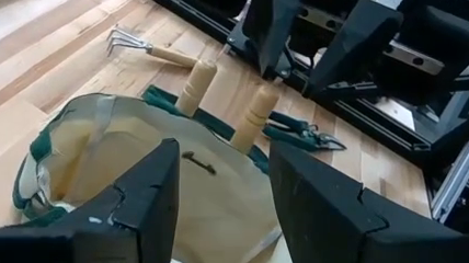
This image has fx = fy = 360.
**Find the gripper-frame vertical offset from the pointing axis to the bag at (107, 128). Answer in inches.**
down 1.8in

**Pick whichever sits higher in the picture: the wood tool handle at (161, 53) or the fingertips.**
the wood tool handle at (161, 53)

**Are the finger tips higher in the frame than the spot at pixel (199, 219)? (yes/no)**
yes

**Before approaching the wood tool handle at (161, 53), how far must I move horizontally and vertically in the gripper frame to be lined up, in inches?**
left 2.2in, then down 2.4in

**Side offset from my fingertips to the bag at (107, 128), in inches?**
left 2.7in

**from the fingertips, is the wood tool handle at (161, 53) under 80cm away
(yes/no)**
yes

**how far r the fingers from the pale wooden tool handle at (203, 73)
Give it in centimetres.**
approx. 15.3cm

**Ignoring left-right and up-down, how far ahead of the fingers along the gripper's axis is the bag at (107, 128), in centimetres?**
approx. 12.5cm

